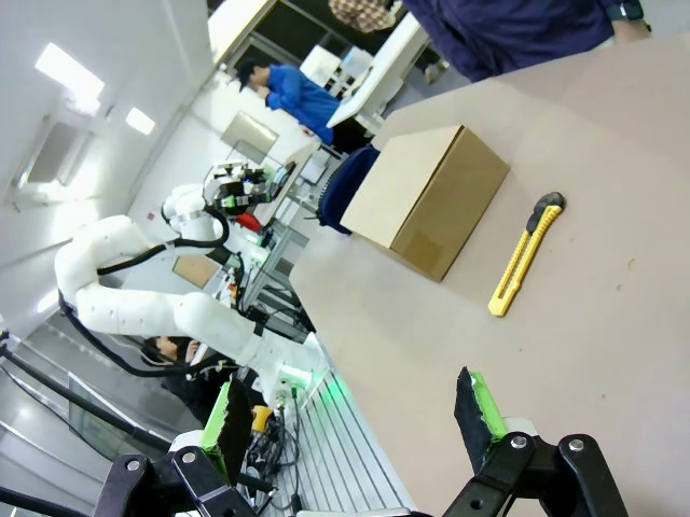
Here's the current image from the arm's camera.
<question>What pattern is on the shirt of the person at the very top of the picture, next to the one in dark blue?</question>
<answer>A checked or plaid pattern</answer>
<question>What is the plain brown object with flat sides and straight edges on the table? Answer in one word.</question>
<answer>Box</answer>
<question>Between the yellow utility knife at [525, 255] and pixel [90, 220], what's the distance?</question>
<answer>Straight line: 492.0cm.</answer>
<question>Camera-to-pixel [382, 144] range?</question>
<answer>It's about 106.3cm away.</answer>
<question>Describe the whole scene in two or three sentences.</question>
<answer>A tilted view from above a pale tabletop shows a closed cardboard box and a yellow utility knife, with two gripper fingers reaching in from the bottom edge. A white robot arm with black cables stands beside the table. In the background there are people, desks and ceiling lights in a bright room.</answer>
